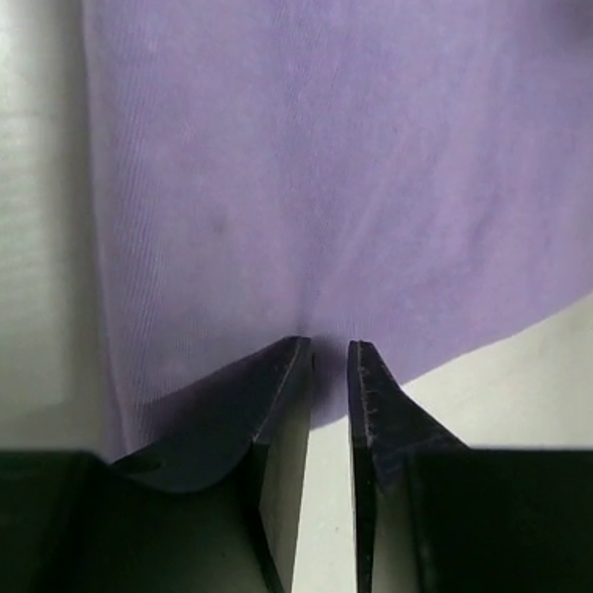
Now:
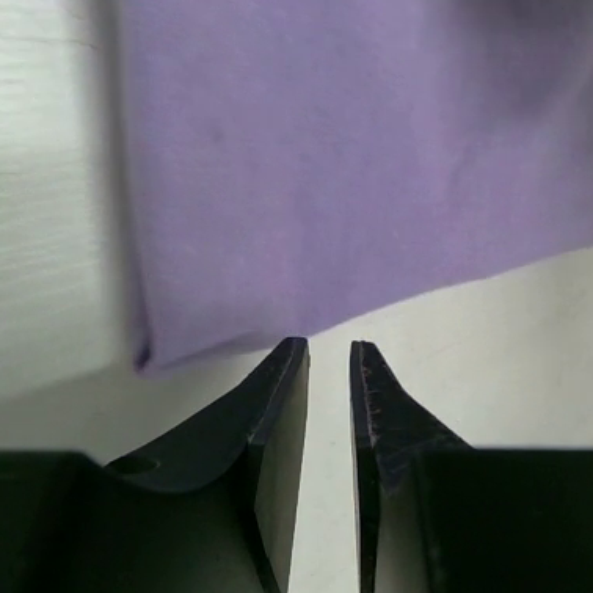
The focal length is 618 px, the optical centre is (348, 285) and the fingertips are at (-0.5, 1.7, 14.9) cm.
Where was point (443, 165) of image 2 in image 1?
[463, 222]
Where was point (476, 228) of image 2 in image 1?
[500, 285]
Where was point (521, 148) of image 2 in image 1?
[550, 193]
